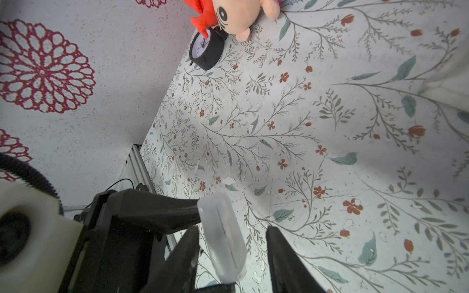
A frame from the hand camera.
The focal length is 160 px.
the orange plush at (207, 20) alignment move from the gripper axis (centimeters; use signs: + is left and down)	[+6.0, -15.4]
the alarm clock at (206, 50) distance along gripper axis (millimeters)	367
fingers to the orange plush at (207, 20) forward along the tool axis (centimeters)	38.5
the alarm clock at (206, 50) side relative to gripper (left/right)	left
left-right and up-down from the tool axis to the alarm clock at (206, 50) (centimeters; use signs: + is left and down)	[+6.5, -9.8]
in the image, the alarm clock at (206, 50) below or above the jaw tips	above
